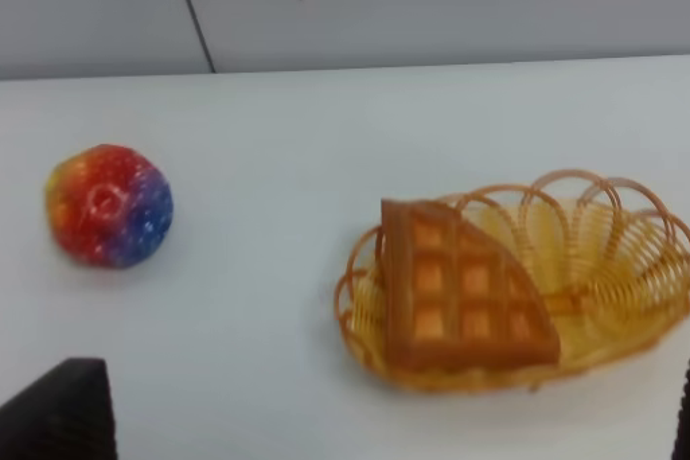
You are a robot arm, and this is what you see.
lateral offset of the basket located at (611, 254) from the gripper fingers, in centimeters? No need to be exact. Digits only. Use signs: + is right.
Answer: 13
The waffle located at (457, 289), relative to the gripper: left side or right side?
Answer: right
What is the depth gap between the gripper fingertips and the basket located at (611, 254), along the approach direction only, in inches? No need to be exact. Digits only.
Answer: 11
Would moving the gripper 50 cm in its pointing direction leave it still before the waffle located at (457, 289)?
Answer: No
